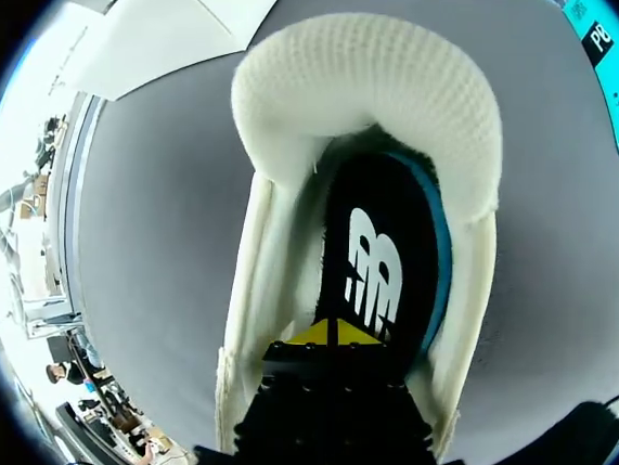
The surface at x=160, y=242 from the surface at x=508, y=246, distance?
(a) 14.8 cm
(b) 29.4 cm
b

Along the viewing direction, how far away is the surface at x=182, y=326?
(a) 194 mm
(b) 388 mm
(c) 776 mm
a

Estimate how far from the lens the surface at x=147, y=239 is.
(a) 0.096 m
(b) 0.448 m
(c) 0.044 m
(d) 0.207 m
d

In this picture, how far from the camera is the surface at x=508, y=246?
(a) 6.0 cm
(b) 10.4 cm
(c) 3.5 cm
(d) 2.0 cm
b

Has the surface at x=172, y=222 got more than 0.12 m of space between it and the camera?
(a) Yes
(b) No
a

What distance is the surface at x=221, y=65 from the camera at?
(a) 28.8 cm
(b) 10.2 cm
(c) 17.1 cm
c

